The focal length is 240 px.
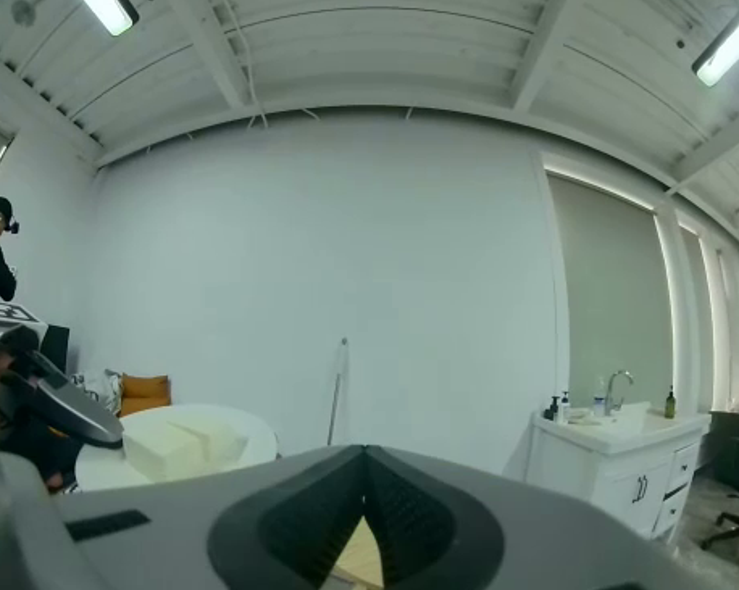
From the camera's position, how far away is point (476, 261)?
1204 millimetres

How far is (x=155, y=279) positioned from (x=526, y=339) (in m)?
2.202

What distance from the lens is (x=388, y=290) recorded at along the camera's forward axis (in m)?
1.186

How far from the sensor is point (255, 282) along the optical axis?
123.1 centimetres

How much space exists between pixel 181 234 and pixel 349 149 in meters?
1.183

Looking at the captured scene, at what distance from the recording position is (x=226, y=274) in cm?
125.5

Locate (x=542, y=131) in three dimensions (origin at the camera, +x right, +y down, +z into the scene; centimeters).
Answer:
(126.5, -126.4, 144.6)

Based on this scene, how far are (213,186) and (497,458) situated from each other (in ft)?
7.592

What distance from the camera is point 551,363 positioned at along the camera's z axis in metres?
1.054

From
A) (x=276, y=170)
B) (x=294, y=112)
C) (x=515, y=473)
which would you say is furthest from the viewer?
(x=294, y=112)

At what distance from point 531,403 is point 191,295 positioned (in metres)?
1.946

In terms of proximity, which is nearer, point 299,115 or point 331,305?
point 331,305

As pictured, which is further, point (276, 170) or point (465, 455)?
point (276, 170)

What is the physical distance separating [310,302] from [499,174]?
1340 millimetres

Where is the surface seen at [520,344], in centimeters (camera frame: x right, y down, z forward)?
(76.0, 23.1, 108.8)

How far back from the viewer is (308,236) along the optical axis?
4.203 feet

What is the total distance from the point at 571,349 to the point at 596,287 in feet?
1.629

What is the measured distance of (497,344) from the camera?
1095 millimetres

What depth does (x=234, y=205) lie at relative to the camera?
53.89 inches

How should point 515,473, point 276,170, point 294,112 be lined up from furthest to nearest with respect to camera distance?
point 294,112 → point 276,170 → point 515,473

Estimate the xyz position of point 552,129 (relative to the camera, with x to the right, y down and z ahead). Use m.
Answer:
(1.213, -1.163, 1.283)

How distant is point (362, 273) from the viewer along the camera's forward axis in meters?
1.214

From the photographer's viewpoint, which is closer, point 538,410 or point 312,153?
point 538,410
